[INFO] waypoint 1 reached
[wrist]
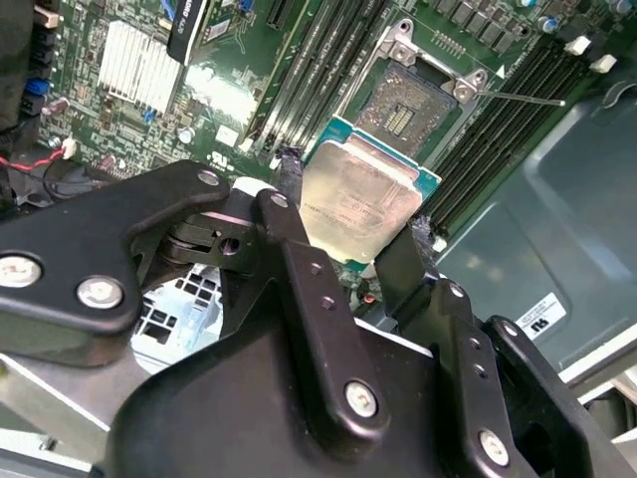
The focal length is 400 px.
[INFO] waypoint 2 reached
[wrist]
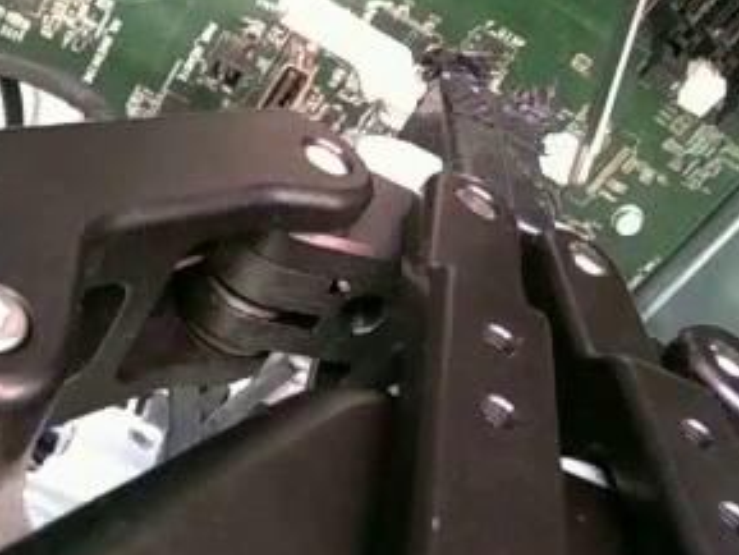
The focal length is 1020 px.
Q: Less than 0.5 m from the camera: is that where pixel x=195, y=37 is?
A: yep
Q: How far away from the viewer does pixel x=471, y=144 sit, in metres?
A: 0.149
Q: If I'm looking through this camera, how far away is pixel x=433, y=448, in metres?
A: 0.076
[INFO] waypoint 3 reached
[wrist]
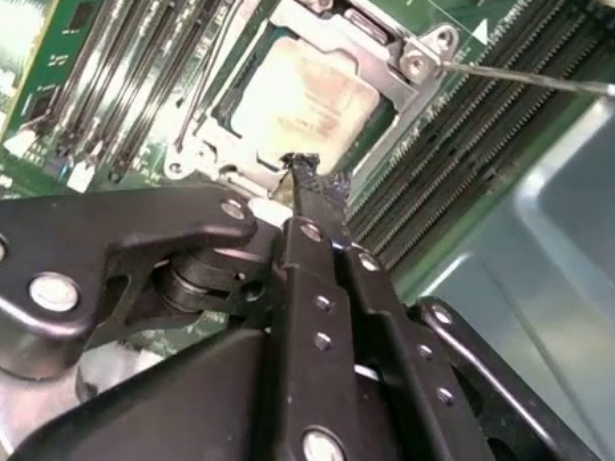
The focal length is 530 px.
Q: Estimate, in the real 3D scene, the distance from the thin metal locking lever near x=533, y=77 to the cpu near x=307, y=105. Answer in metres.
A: 0.073
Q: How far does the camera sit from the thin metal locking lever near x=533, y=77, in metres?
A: 0.147
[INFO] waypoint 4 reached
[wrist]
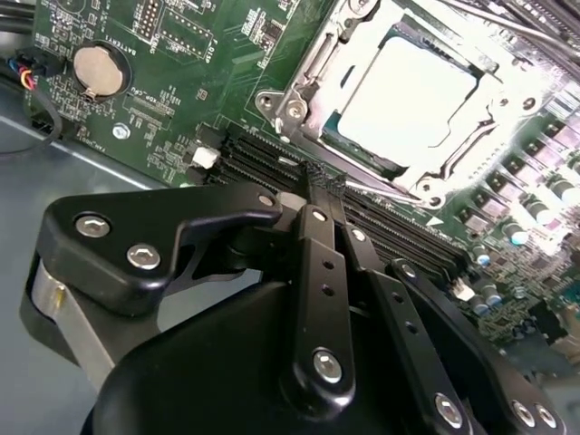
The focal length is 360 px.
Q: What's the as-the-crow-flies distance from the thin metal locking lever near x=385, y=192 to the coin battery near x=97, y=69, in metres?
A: 0.137
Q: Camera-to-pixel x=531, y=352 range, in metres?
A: 0.214
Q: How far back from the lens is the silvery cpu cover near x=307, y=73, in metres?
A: 0.141
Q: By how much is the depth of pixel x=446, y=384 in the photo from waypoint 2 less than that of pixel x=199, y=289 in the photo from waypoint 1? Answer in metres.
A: 0.260
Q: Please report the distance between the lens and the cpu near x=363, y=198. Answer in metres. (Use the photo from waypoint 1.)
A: 0.142
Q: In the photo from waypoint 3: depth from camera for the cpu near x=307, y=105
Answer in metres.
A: 0.188
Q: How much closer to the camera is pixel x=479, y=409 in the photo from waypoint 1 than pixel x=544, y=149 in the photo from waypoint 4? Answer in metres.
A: 0.078
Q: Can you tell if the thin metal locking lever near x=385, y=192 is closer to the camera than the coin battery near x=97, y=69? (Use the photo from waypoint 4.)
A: nope
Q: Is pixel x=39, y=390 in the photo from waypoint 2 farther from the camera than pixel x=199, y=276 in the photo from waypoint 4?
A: nope
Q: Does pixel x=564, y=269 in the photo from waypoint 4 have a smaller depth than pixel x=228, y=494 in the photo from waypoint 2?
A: nope
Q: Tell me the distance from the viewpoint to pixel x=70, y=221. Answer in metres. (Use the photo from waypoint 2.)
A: 0.085
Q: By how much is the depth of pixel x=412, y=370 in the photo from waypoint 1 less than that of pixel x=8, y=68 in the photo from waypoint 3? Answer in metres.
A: 0.096
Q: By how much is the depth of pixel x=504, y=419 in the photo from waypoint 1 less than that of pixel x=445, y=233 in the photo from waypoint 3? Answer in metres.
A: 0.155
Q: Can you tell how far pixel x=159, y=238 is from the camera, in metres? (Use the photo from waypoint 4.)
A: 0.078
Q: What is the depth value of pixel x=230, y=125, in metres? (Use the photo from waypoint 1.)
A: 0.269
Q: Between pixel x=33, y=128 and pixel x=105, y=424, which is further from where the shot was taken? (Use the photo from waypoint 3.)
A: pixel x=33, y=128
